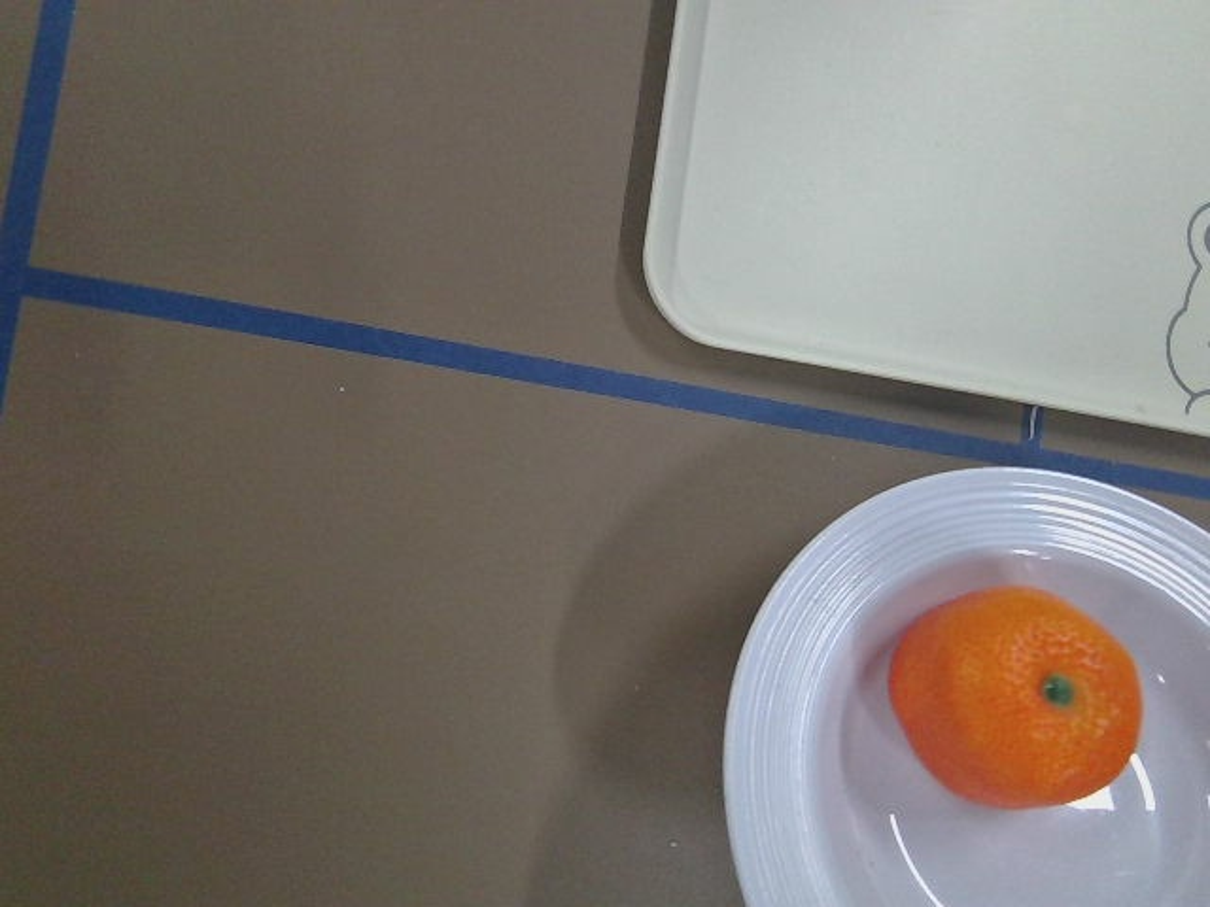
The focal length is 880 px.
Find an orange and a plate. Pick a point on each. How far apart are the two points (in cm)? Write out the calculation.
Orange: pixel (1014, 690), depth: about 28.1 cm
Plate: pixel (838, 821), depth: about 30.9 cm
Difference in the image plane: about 7.2 cm
Depth difference = 30.9 - 28.1 = 2.8 cm
Distance = sqrt(difference in the image plane^2 + depth difference^2) = sqrt(7.2^2 + 2.8^2) = 7.7 cm
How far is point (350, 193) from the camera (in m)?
0.318
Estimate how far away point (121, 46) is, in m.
0.303
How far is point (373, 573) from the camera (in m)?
0.319
